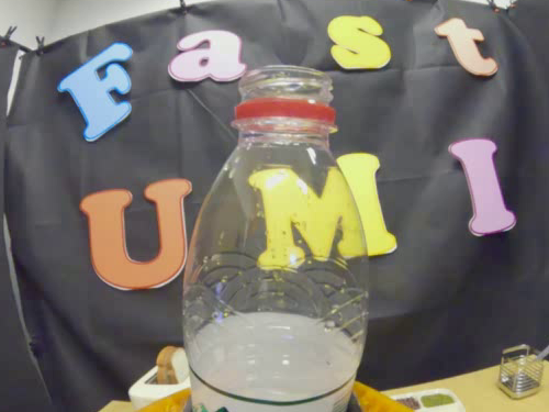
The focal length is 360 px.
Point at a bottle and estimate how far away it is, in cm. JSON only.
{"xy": [277, 258], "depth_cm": 9.4}
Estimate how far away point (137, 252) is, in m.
0.880
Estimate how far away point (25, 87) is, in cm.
95.2
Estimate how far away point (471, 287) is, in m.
0.833
